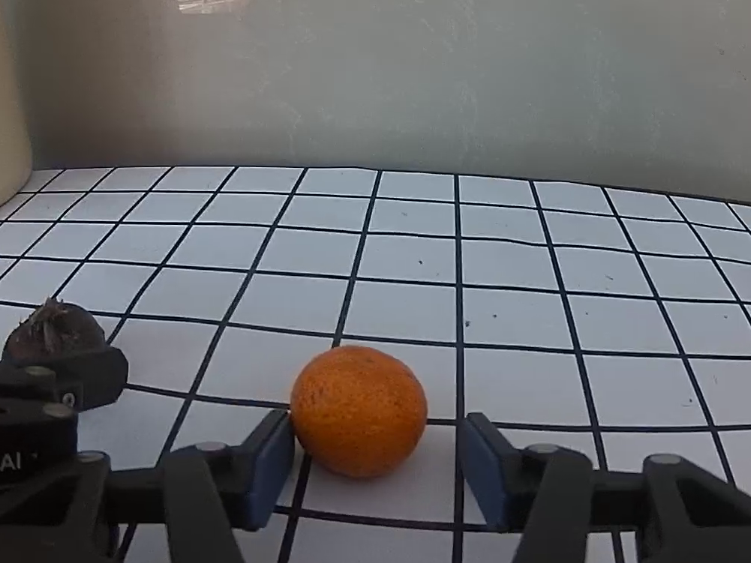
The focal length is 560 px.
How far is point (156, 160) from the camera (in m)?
0.410
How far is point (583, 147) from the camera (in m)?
0.371
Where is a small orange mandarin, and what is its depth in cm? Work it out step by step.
Location: (358, 411)
Edges: (296, 380), (418, 444)
Size in the image = sqrt((418 - 296)**2 + (444 - 380)**2) = 138 px
Actual size ~ 3.5 cm
Depth = focal length * actual size / size in the image = 560 * 3.5 / 138 = 14.2 cm
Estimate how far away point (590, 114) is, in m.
0.357
